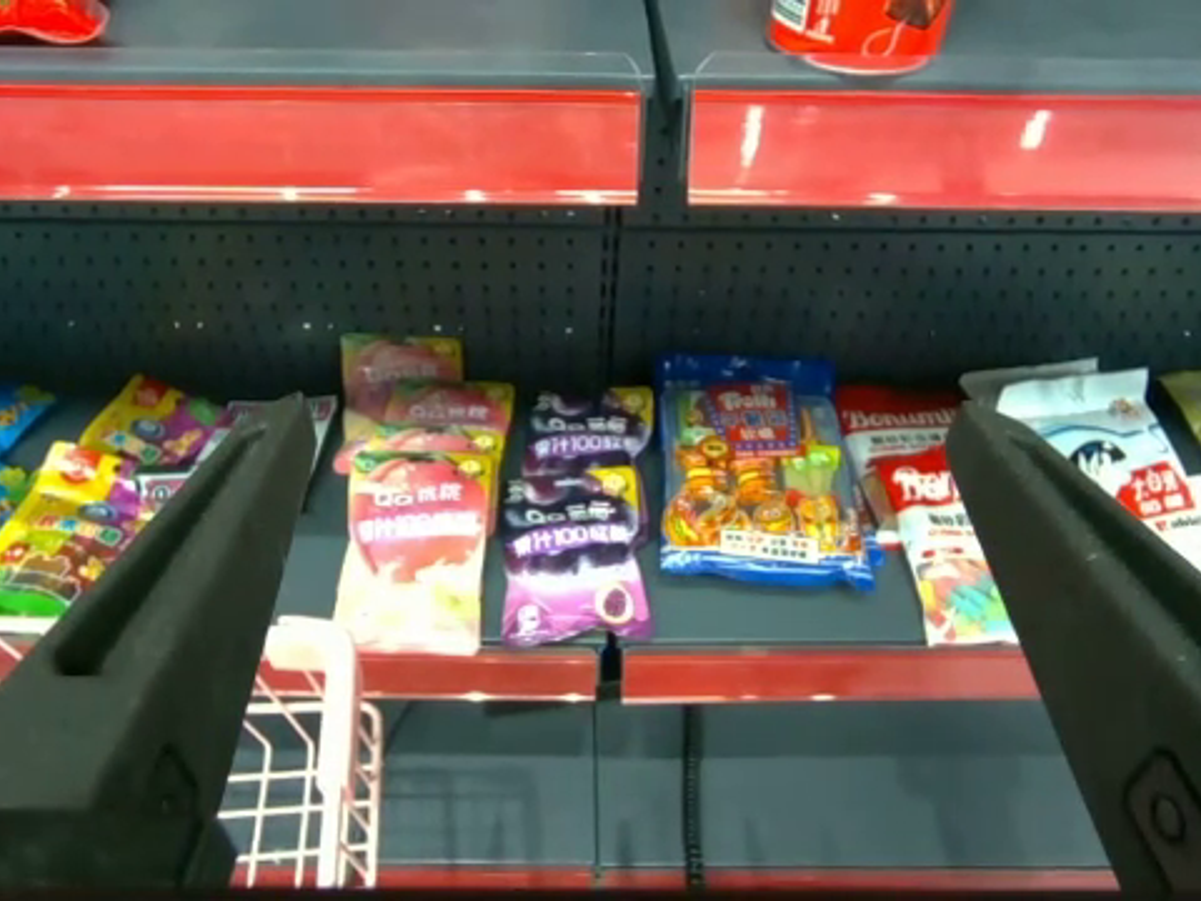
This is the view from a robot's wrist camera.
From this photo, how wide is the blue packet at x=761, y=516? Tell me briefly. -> Somewhere near 6.0 inches.
